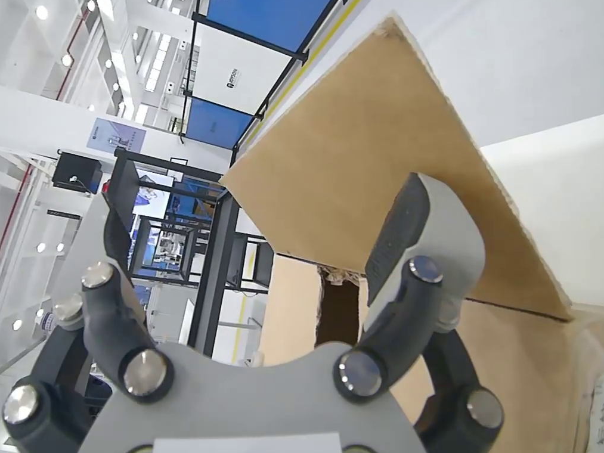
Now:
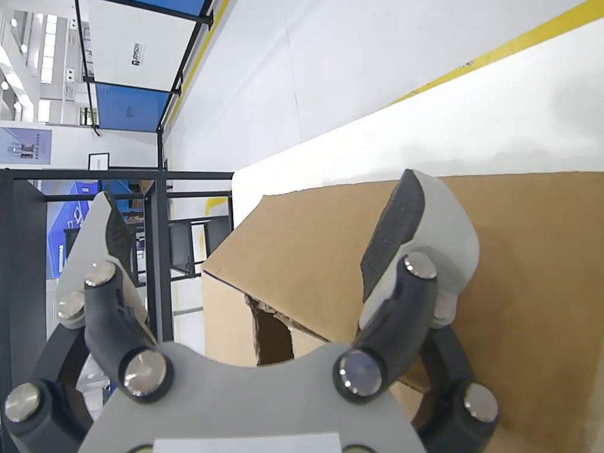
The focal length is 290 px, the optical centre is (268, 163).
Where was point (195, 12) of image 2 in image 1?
[293, 48]
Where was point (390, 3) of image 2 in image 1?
[491, 65]
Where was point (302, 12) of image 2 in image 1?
hidden
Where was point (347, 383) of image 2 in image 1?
on the gripper
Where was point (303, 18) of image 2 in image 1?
hidden
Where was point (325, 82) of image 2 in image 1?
hidden
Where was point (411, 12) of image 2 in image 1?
[513, 76]
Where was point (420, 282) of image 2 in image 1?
on the gripper
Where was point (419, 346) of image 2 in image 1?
on the gripper
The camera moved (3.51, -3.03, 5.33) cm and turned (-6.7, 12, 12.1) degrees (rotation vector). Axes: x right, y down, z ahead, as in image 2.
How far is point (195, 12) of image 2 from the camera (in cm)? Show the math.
Match in image 1: (293, 48)
Lens distortion: small
Corrected for the turn = (293, 48) rotated by (6.7, -12, -12.1) degrees = (202, 9)
Shift in x = 202 − 195 = 7 px, too small to triangulate
Depth by eye ≈ 261.7 cm
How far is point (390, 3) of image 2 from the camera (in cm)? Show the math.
Match in image 1: (491, 65)
Lens distortion: too large to triangulate
Depth by eye ≈ 98.5 cm
